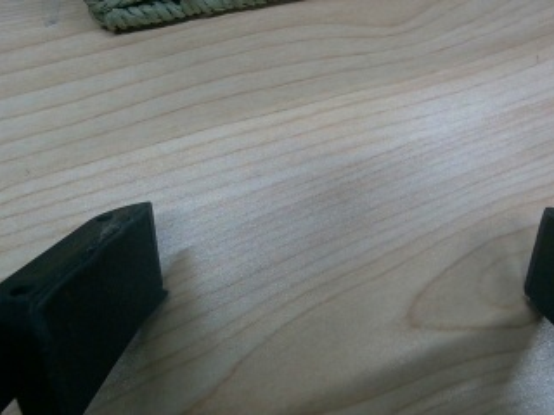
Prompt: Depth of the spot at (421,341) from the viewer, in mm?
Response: Roughly 87 millimetres

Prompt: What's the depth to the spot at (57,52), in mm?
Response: Roughly 136 millimetres

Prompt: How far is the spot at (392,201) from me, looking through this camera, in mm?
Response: Roughly 103 millimetres

